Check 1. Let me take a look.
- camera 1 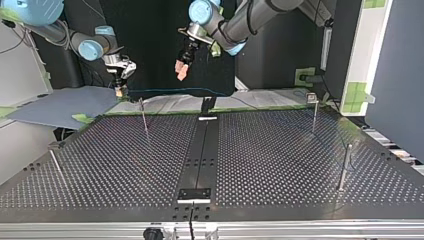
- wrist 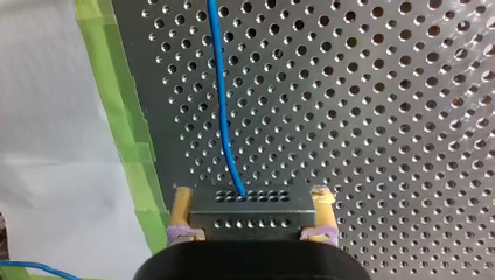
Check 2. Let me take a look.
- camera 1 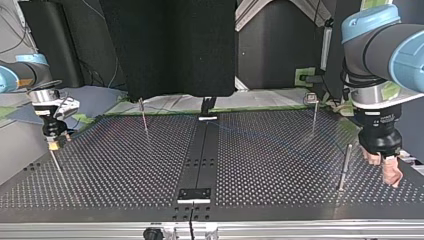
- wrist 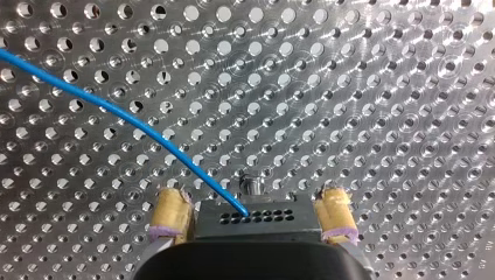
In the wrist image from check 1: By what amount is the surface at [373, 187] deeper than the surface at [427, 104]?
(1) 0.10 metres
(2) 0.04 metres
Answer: (2) 0.04 metres
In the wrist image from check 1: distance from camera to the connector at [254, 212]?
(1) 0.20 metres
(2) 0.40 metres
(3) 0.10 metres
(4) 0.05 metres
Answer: (3) 0.10 metres
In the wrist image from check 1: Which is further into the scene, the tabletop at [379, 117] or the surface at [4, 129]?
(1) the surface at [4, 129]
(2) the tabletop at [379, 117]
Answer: (1) the surface at [4, 129]
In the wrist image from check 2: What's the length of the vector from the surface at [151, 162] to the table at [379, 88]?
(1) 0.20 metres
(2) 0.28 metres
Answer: (1) 0.20 metres
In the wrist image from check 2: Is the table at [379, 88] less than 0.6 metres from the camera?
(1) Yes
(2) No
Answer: (1) Yes
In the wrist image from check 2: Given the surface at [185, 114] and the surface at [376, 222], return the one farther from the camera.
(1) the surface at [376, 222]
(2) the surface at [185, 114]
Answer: (1) the surface at [376, 222]
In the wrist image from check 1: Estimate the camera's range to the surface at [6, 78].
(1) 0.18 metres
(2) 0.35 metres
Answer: (2) 0.35 metres
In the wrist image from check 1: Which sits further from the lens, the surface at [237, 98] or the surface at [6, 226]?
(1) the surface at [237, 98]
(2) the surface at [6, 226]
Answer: (2) the surface at [6, 226]
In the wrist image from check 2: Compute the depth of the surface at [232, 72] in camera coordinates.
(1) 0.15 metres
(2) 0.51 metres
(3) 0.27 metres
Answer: (3) 0.27 metres
